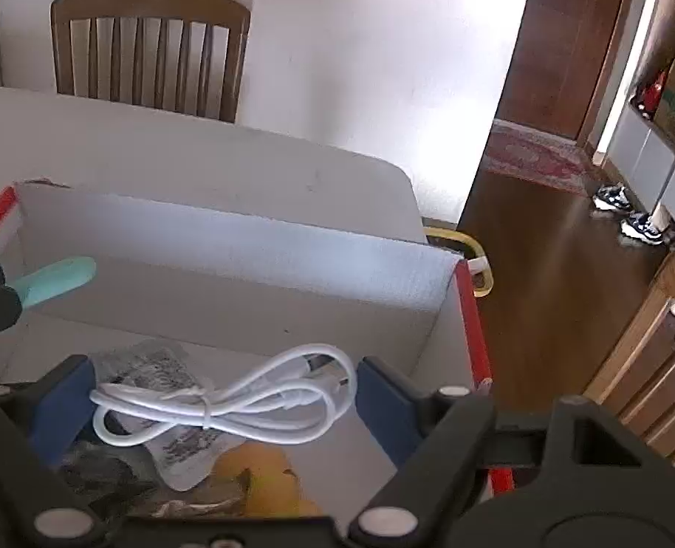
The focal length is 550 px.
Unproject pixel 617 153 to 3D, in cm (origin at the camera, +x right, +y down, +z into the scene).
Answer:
(156.1, -61.2, 267.8)

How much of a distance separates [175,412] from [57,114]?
57.9cm

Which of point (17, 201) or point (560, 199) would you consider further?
point (560, 199)

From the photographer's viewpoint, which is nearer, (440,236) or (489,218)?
(440,236)

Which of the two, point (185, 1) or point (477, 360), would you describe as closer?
point (477, 360)

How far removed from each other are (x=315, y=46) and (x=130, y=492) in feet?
3.735

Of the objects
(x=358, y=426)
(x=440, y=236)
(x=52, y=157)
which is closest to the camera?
(x=358, y=426)

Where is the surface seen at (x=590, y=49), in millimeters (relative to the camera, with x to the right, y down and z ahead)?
(1468, -1191, 2654)

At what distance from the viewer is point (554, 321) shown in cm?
175.9

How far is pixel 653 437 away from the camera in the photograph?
25.04 inches

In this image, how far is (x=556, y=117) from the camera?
2920 millimetres

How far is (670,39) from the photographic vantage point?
2.305 meters

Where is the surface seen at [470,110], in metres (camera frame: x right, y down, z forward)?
(0.335, -0.387, 1.271)

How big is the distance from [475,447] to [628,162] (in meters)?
2.958

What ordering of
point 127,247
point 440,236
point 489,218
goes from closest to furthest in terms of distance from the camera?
point 127,247 < point 440,236 < point 489,218

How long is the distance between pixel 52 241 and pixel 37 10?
1.184 metres

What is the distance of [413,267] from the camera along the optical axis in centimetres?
32.4

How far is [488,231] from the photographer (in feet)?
6.846

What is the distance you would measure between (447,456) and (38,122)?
25.05 inches

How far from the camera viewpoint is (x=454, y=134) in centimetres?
131.8

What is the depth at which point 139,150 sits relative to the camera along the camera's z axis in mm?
550

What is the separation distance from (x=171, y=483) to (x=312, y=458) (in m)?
0.085

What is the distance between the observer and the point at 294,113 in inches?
51.32
